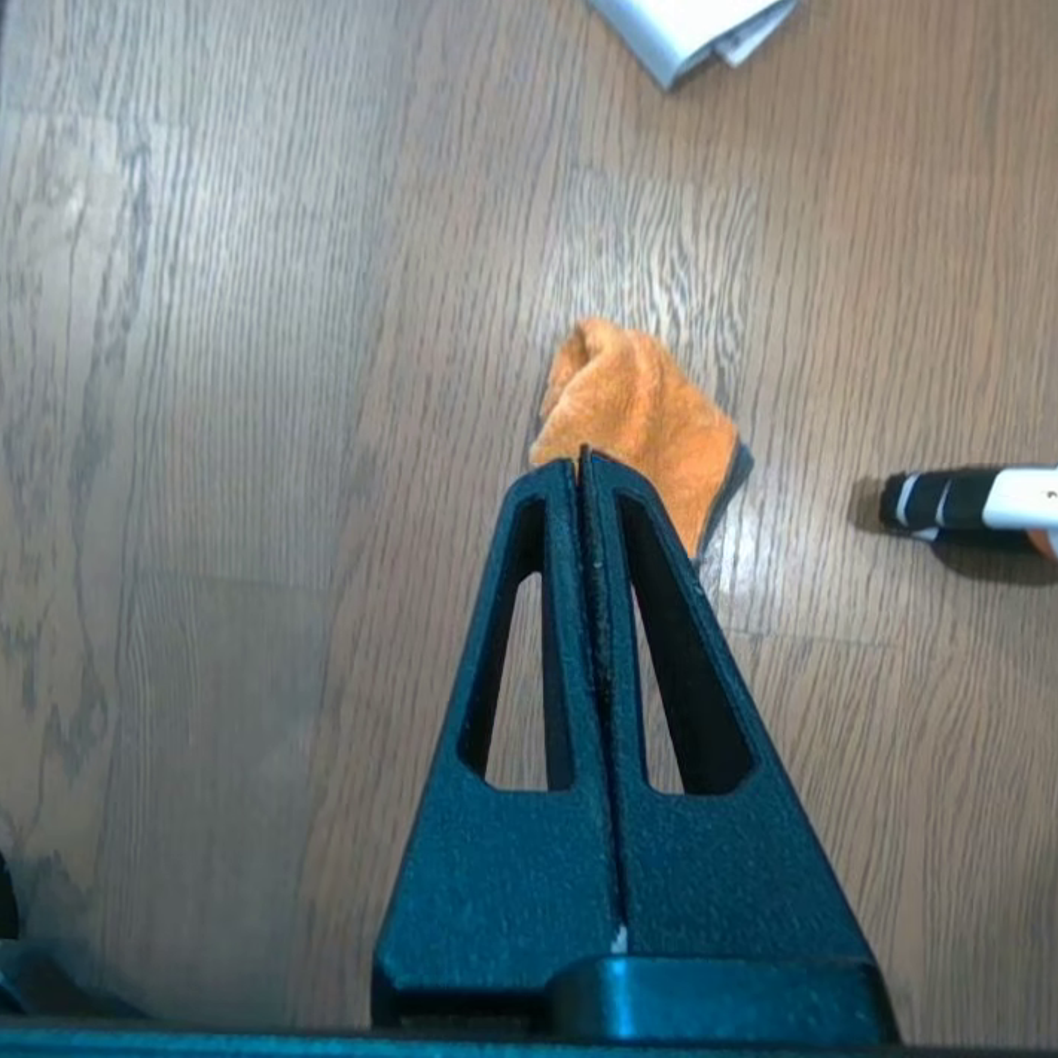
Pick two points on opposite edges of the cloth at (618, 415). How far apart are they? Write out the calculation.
True size ≈ 13.1 cm
Endpoints: (549, 375), (730, 480)
Size in the image = √((730 - 549)² + (480 - 375)²) = 209 px
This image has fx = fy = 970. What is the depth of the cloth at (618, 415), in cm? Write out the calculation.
Distance from the camera = focal length · true size / size in the image = 970 · 13.1 / 209 = 60.8 cm
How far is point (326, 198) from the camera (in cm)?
63.2
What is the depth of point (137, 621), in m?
0.619
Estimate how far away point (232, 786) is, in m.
0.612
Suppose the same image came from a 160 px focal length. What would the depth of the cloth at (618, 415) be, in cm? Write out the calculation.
Distance from the camera = focal length · true size / size in the image = 160 · 13.1 / 209 = 10.0 cm
